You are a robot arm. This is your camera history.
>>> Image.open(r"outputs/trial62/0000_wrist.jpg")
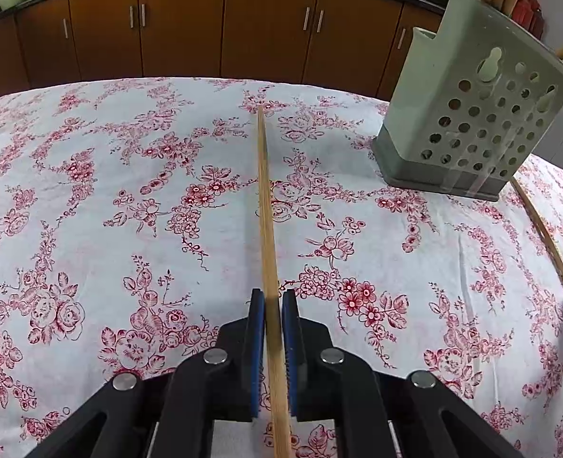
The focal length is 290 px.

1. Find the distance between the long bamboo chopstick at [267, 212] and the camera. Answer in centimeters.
About 15.7 centimeters.
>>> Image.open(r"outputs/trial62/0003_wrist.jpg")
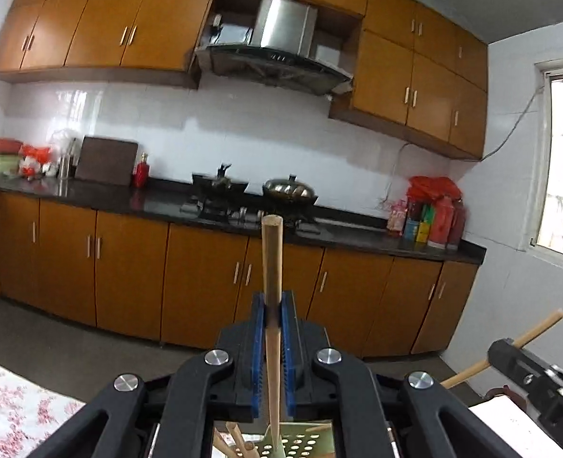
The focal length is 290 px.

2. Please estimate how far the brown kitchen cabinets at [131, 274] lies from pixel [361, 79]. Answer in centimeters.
About 159.3 centimeters.
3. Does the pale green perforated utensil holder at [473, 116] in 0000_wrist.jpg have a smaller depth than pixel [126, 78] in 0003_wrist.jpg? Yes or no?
Yes.
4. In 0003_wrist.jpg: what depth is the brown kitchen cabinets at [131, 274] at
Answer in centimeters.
About 128.0 centimeters.
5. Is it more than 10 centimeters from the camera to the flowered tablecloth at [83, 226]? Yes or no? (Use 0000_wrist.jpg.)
Yes.
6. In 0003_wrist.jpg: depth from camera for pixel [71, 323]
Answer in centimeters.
About 131.2 centimeters.
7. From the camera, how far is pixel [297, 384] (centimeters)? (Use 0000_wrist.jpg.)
About 6.8 centimeters.
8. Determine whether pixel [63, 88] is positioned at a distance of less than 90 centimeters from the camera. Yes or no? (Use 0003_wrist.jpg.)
No.
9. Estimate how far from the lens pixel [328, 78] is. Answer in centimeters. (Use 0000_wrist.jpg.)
About 121.2 centimeters.
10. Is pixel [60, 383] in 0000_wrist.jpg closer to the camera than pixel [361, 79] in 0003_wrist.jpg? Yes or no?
Yes.
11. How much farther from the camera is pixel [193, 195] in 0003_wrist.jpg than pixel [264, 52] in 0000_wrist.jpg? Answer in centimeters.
62.9 centimeters.
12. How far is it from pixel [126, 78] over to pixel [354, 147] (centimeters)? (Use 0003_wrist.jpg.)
About 155.3 centimeters.
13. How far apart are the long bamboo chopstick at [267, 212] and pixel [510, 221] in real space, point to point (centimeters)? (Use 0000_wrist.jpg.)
About 21.4 centimeters.
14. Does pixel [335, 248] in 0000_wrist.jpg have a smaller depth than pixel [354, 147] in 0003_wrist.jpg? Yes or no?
Yes.
